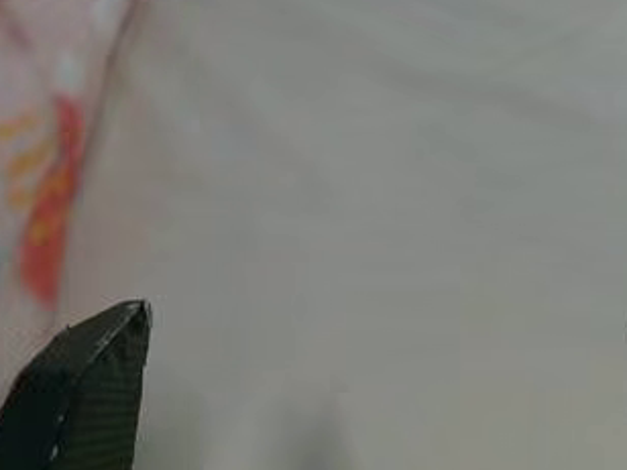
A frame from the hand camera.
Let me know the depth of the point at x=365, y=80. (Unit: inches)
Around 16.2 inches.
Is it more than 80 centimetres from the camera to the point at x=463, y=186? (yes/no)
no
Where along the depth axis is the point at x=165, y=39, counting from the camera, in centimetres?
I'd estimate 43.7 centimetres.
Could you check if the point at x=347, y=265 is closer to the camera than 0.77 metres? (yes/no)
yes
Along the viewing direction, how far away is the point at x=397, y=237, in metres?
It's roughly 0.360 metres from the lens.
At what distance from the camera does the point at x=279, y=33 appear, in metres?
I'd estimate 0.433 metres.
